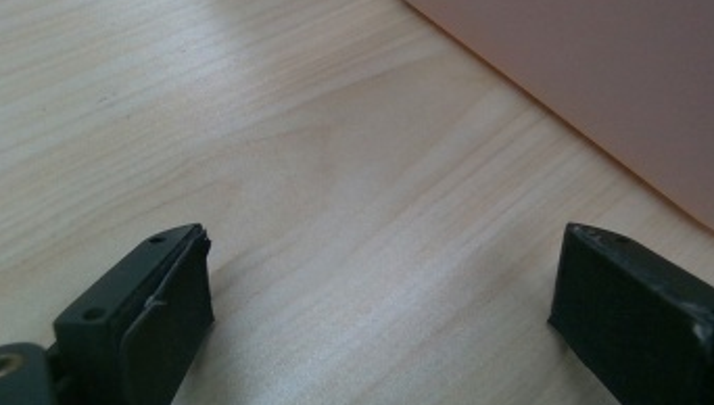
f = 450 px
Question: The point at (420, 305) vs the point at (387, 19): is the first one nearer the camera? (yes/no)
Answer: Yes.

Question: If I'm looking through this camera, how far away is the pink wall at (627, 74)? [cm] Tell me briefly.
Answer: Somewhere near 11.2 centimeters.

Question: Can you tell how far the point at (518, 278) is from the camera? [cm] Tell me briefly.
Answer: About 11.2 centimeters.

Question: Quick one: depth of the point at (5, 199)? [cm] Answer in a sentence.
Answer: It's roughly 11.6 centimeters from the lens.

Question: is the point at (573, 155) closer than 7.1 centimeters to the camera
(yes/no)
Answer: No.

Question: Please determine how far apart the point at (5, 199) and the pink wall at (627, 74) are. [cm] Answer in a sentence.
Answer: I'd say 16.1 centimeters.

